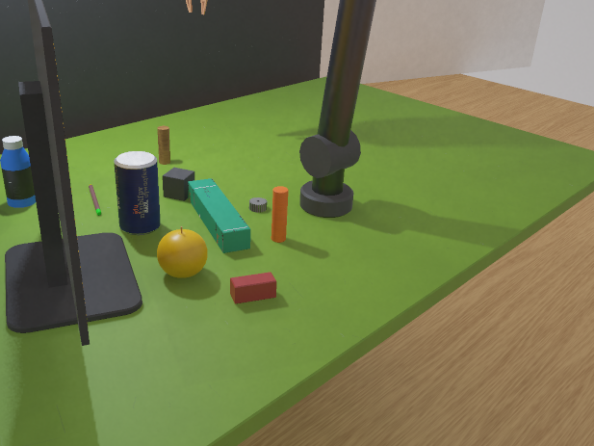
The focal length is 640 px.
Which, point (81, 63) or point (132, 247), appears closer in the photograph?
point (132, 247)

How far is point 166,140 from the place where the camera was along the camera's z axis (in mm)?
1272

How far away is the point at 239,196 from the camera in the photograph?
1180 millimetres

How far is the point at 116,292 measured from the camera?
2.869 ft

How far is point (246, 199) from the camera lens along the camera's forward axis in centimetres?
117.1

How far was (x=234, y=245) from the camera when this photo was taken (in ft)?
3.281

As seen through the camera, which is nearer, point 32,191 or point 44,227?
point 44,227

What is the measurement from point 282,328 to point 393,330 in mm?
157

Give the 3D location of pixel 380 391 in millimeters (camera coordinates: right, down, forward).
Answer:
(258, 519, 1990)

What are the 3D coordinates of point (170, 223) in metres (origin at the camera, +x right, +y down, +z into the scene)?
(-0.211, 0.002, 1.075)

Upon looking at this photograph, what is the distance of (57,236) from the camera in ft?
2.777

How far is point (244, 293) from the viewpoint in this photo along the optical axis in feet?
2.878

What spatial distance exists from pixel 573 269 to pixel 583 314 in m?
0.337

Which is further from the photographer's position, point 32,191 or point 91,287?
point 32,191

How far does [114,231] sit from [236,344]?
351mm

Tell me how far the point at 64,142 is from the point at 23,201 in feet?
1.955

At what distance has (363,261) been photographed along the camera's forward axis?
100.0cm
